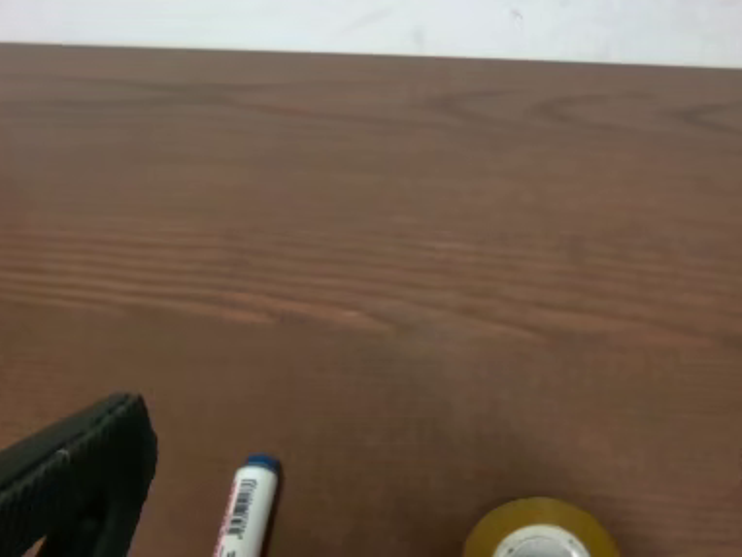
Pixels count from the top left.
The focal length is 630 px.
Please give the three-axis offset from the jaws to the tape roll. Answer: right 0.034 m, down 0.119 m and forward 0.074 m
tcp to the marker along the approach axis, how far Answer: 0.079 m
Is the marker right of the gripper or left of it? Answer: left
